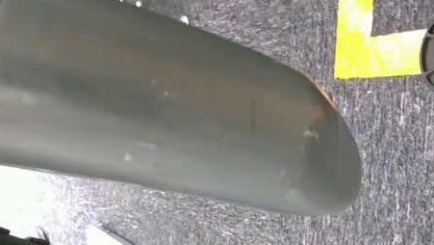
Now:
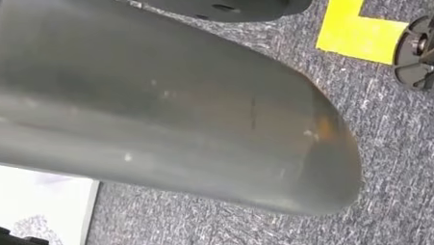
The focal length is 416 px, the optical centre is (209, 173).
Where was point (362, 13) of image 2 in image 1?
[374, 33]
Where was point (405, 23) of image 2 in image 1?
[423, 30]
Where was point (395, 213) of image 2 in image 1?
out of view
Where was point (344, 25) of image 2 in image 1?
[358, 49]
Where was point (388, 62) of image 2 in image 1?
[416, 71]
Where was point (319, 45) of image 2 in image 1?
[338, 75]
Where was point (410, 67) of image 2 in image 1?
out of view
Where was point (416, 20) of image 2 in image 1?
out of view
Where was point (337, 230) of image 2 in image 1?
out of view
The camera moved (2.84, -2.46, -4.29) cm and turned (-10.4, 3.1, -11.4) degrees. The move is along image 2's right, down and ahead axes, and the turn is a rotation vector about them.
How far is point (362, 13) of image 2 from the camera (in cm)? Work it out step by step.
In image 1: (374, 33)
Lens distortion: small
Without the rotation = (374, 33) rotated by (10.4, -3.1, 11.4) degrees = (393, -16)
Parallax in x = 393 - 362 = 31 px
Pixels from centre = 393 - 209 = 184 px
Depth = (focal length * move right - pixels from centre * move ahead) / parallax = (416 * 2.84 - 184 * (-4.29)) / 31 = (1181.44 - (-789.36)) / 31 = 1970.8 / 31 = 63.6 cm
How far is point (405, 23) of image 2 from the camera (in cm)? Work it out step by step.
In image 1: (423, 30)
Lens distortion: small
Without the rotation = (423, 30) rotated by (10.4, -3.1, 11.4) degrees = (442, -8)
Parallax in x = 442 - 405 = 37 px
Pixels from centre = 442 - 209 = 233 px
Depth = (focal length * move right - pixels from centre * move ahead) / parallax = (416 * 2.84 - 233 * (-4.29)) / 37 = (1181.44 - (-999.57)) / 37 = 2181.01 / 37 = 58.9 cm
